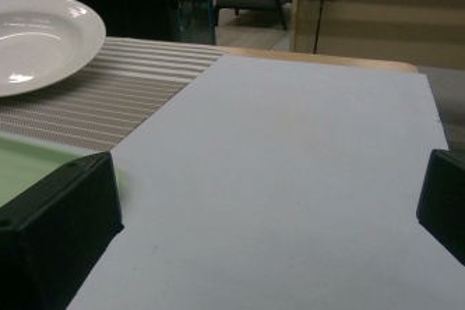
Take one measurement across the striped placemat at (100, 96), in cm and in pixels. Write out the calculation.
Actual span: about 28.9 cm
Edges: (9, 132), (219, 51)
Span in the image = sqrt((219 - 9)^2 + (132 - 51)^2) = 225 px
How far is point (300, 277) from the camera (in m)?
0.163
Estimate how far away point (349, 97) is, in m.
0.334
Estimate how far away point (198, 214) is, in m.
0.201
